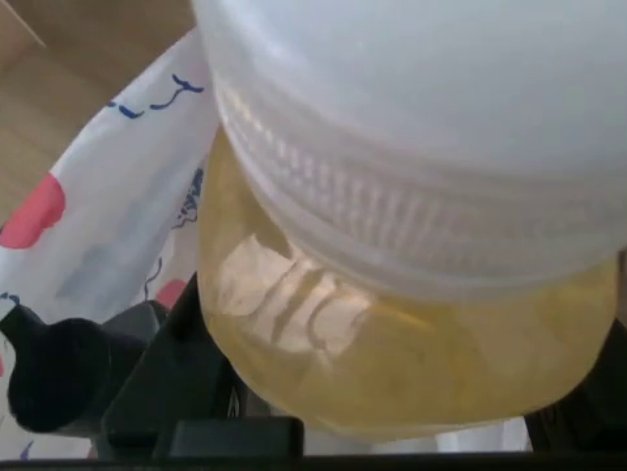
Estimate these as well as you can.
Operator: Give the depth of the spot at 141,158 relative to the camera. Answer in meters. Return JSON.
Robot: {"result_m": 0.177}
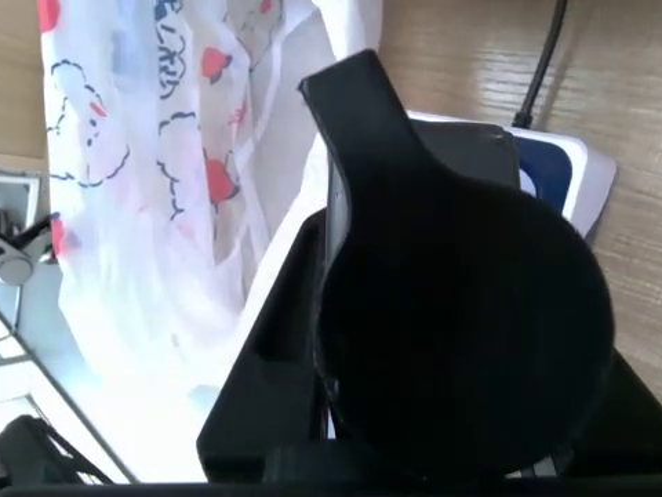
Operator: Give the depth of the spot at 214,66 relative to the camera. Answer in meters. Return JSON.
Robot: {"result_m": 0.352}
